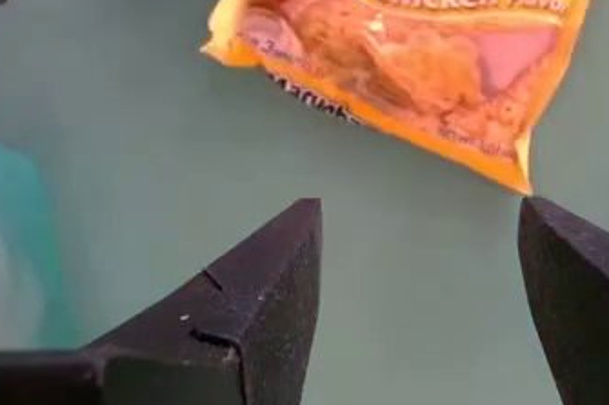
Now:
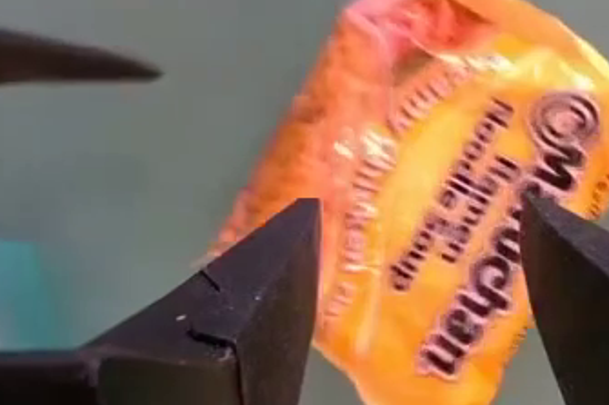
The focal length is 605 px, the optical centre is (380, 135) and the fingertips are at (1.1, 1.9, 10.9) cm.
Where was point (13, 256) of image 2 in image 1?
[17, 167]
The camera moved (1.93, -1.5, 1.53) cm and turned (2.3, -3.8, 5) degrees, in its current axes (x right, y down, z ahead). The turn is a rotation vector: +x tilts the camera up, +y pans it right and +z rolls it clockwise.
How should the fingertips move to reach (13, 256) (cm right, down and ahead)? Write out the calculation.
Same point in image 1: (17, 167)
Lens distortion: small
Without the rotation = (17, 167) rotated by (-2.3, 3.8, -5) degrees = (73, 219)
Shift in x = 73 - 13 = 60 px
Pixels from centre = 73 - 380 = -307 px
Depth = (focal length × move right - pixels from centre × move ahead) / shift = (605 × 1.93 - (-307) × 1.53) / 60 = (1167.65 - (-469.71)) / 60 = 1637.36 / 60 = 27.3 cm
Right of the camera ≈ -16.8 cm
Down from the camera ≈ 5.6 cm
From the fingertips = (right, down, depth) - fingertips = (-16.8, 5.6, 27.3) - (1.1, 1.9, 10.9) = (-17.9, 3.7, 16.4) cm
Would closing now pinch that exact spot? no
